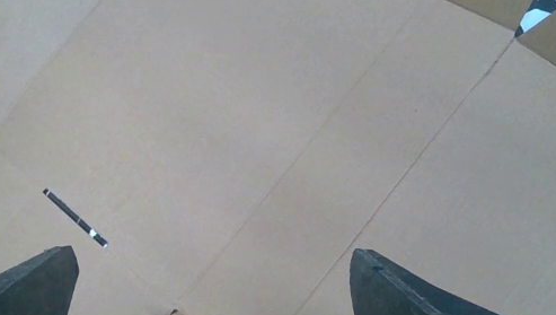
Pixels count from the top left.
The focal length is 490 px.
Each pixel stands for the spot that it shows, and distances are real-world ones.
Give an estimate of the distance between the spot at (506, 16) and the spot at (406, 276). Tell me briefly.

Estimated: 256 mm.

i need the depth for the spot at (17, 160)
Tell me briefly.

Maybe 320 mm.

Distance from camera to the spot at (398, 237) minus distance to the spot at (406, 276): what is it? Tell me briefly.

It's 178 mm farther away.

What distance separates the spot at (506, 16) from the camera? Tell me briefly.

319 mm or so.

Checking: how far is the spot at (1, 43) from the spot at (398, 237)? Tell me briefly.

That's roughly 304 mm.

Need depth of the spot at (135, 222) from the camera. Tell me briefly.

About 304 mm from the camera.

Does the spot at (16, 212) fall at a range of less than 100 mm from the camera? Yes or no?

no

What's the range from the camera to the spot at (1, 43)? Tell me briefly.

343 mm, roughly.

